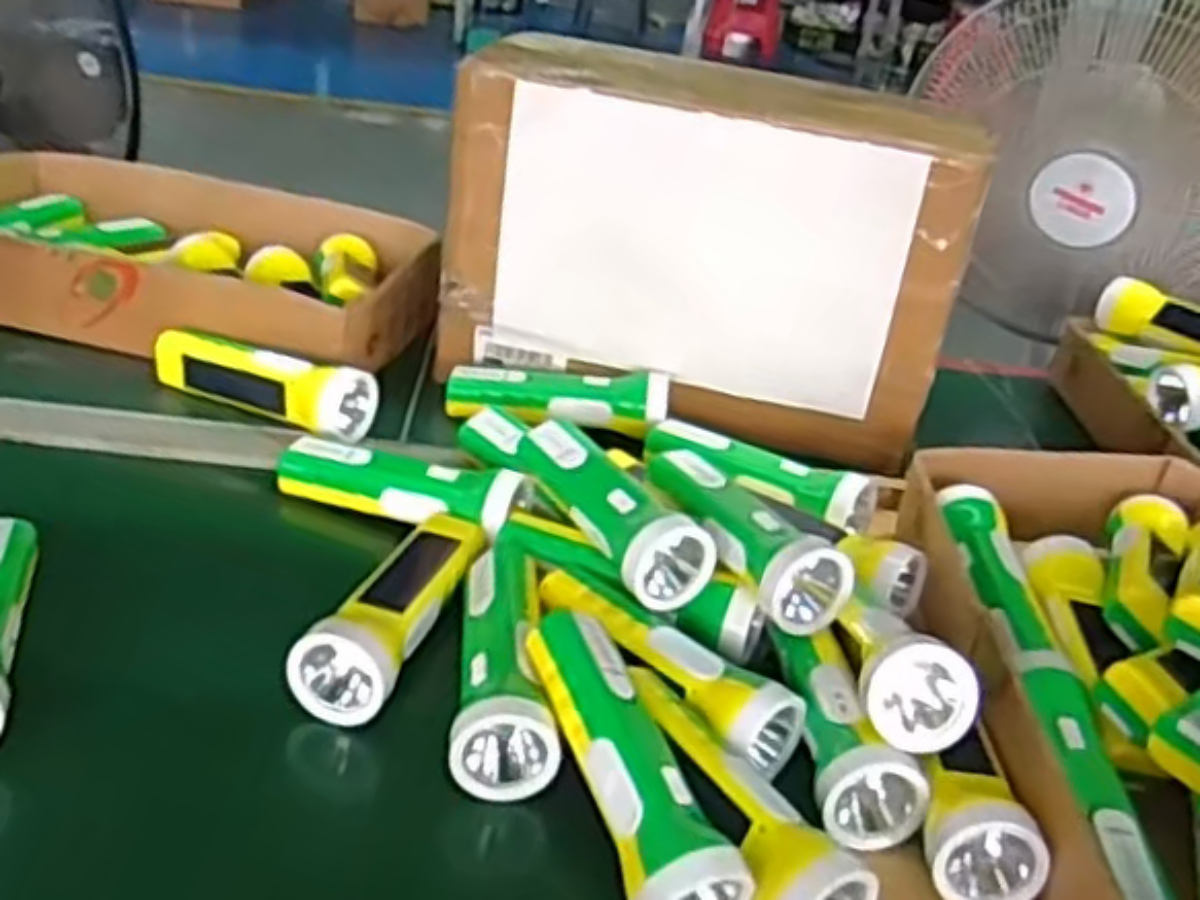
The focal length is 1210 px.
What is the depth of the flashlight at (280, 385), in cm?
89.0
